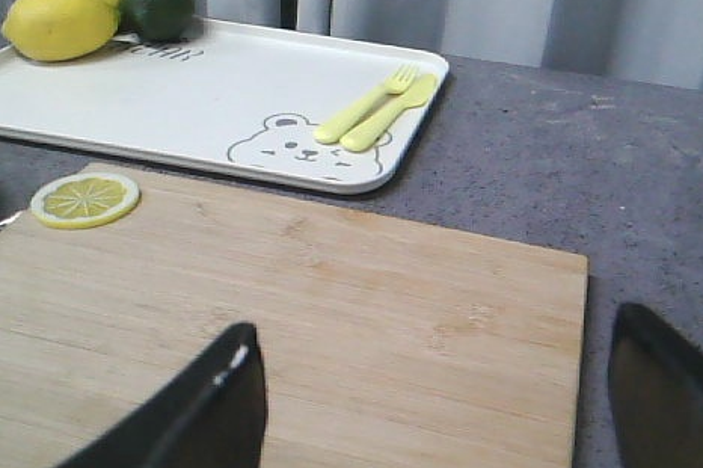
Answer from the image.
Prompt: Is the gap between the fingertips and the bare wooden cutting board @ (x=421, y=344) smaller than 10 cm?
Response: No

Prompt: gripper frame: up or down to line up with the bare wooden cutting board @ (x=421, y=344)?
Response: Down

